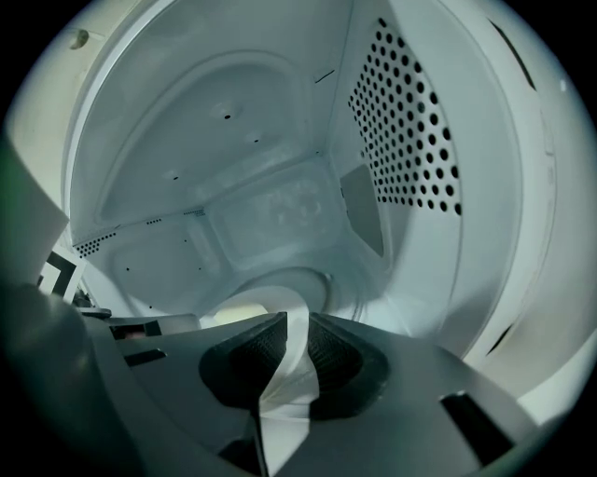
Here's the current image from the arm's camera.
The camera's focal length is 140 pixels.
Seen from the camera, the spot at 352,184 lies at a depth of 0.124 m.
Seen from the camera, the large dotted vent panel @ 410,131 lies at a depth of 0.032 m.
Seen from the camera, the spot at 414,157 lies at a depth of 0.036 m.
Seen from the camera, the spot at 198,222 lies at a depth of 0.263 m.
Seen from the camera, the spot at 200,292 lies at a depth of 0.227 m.
